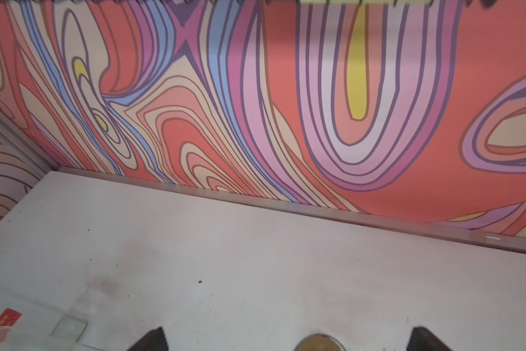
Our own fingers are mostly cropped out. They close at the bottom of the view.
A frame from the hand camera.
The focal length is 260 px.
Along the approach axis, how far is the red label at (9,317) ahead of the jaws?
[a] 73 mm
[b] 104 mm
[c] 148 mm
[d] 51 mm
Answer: [c] 148 mm
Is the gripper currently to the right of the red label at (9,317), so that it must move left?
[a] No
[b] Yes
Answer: [b] Yes
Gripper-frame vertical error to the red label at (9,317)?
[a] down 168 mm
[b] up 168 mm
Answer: [a] down 168 mm
